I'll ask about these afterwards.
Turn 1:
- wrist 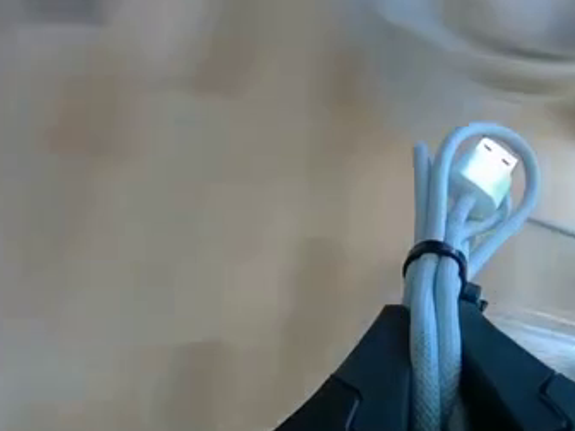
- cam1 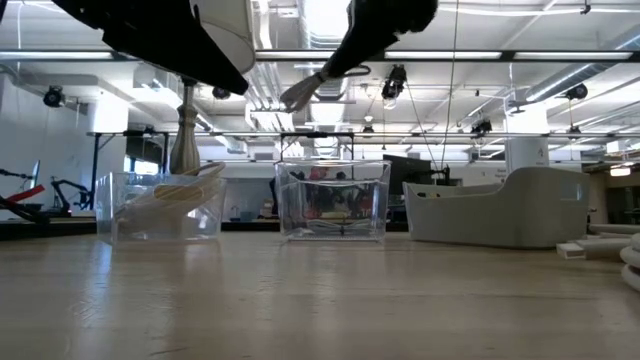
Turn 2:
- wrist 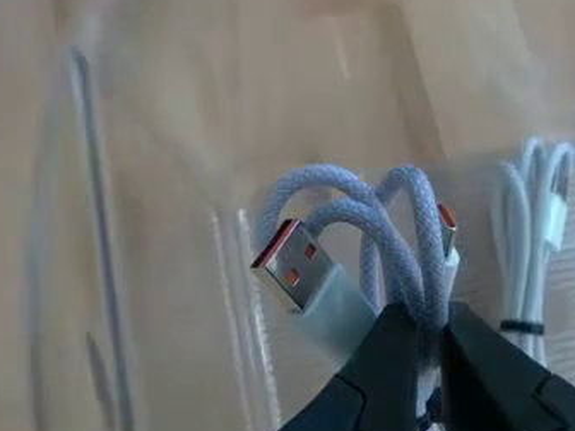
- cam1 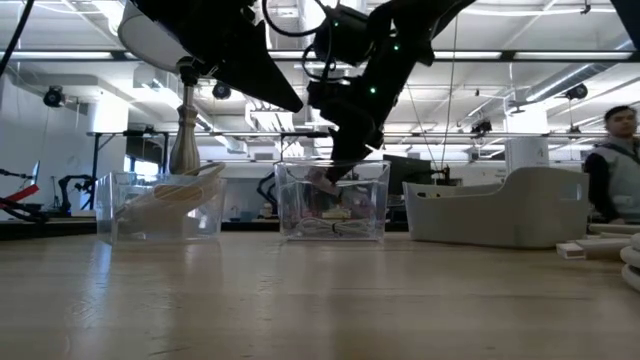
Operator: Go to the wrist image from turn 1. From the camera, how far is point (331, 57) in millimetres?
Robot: 340 mm
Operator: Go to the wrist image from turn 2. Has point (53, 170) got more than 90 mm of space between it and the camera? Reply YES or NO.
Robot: YES
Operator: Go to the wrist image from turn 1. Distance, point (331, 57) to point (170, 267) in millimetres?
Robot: 158 mm
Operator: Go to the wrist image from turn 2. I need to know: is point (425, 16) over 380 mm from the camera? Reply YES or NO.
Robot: NO
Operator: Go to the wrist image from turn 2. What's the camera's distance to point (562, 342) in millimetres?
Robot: 179 mm
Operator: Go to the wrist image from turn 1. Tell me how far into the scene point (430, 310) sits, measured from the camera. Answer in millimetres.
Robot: 91 mm
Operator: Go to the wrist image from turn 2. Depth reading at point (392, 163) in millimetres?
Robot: 195 mm
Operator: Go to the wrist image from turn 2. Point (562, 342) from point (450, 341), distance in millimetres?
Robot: 114 mm
